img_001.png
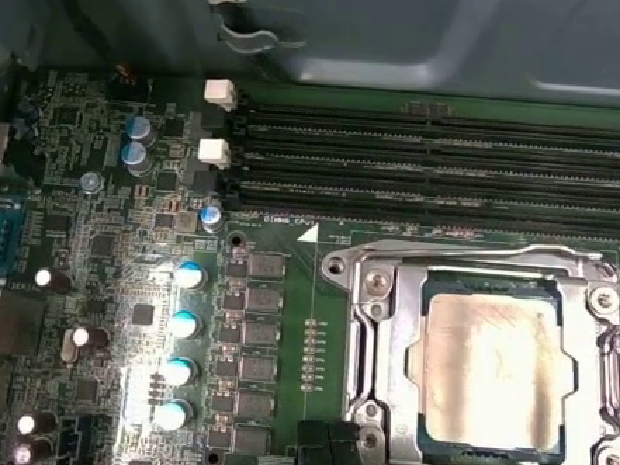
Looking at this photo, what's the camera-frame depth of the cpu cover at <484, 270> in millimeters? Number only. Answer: 174
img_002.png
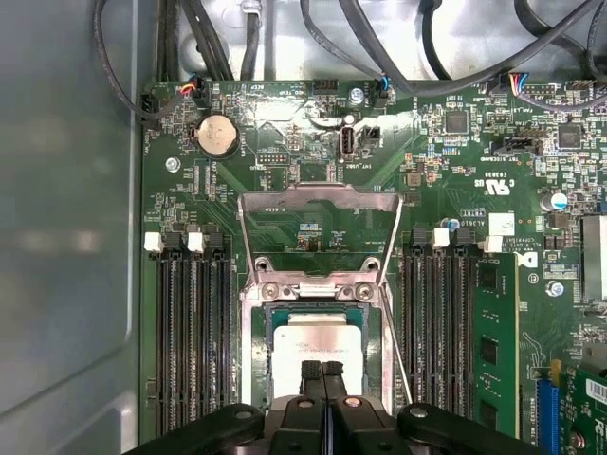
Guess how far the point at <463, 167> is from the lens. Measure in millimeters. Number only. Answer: 192
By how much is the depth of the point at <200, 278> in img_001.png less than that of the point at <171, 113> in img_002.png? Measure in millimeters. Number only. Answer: 27
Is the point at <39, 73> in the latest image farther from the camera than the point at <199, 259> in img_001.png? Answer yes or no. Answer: No.
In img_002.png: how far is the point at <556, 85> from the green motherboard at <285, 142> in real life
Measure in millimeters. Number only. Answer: 143
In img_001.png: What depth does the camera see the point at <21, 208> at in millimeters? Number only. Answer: 177
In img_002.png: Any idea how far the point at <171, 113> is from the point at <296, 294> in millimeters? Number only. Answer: 113
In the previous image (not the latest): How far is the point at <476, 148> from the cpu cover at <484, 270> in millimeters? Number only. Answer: 41
